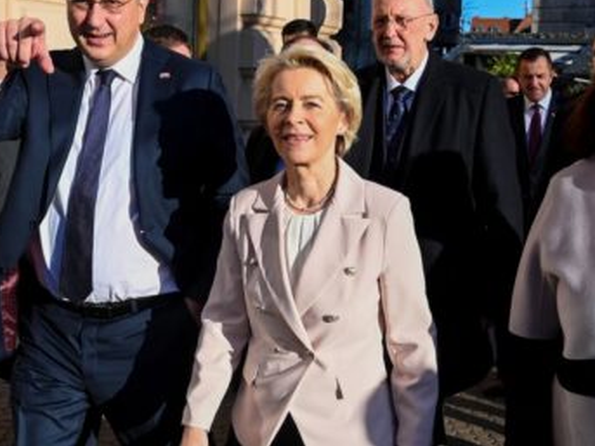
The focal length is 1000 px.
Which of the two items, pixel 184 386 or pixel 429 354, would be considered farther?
pixel 184 386

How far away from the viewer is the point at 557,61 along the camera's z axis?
21654mm

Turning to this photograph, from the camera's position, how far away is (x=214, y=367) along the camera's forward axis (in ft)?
9.50

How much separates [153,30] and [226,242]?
3.36 m

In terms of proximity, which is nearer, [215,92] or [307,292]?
[307,292]

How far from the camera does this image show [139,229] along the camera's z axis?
10.4ft

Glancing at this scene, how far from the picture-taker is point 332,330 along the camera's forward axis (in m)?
2.69

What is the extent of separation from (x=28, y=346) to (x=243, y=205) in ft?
3.06

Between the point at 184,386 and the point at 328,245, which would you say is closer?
the point at 328,245

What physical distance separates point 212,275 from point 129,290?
0.88ft

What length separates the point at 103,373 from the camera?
10.4ft

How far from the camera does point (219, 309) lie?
2.94 m

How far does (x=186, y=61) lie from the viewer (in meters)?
3.39

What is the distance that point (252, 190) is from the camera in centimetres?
296

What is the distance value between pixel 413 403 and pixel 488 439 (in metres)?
3.02

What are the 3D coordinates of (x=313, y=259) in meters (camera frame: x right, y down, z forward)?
(0.04, 0.10, 2.72)

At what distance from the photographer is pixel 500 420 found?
233 inches

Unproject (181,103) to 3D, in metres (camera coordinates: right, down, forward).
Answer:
(-0.38, -0.39, 3.31)

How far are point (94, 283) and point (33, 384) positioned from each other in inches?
15.1

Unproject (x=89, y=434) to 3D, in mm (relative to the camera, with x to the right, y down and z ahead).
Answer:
(-758, 774, 3700)

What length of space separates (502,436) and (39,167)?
133 inches
